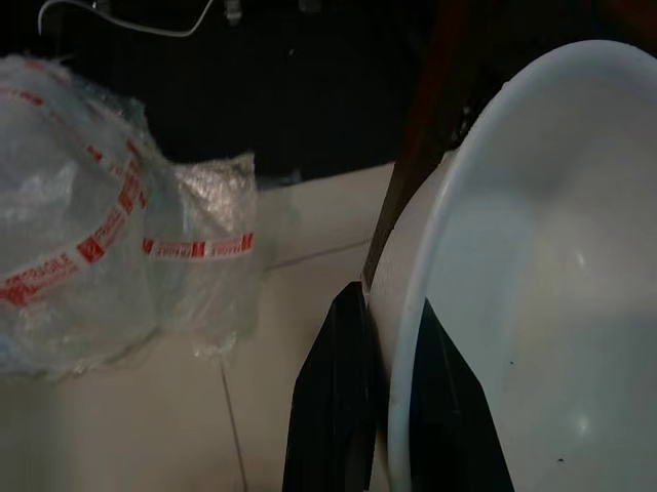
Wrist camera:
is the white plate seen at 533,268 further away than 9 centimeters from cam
yes
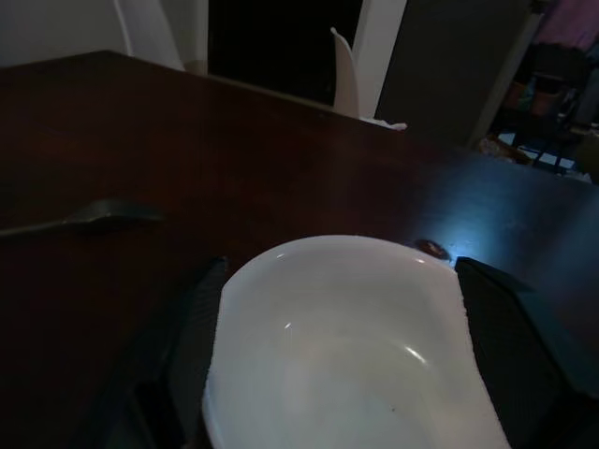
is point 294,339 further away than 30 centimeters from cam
no
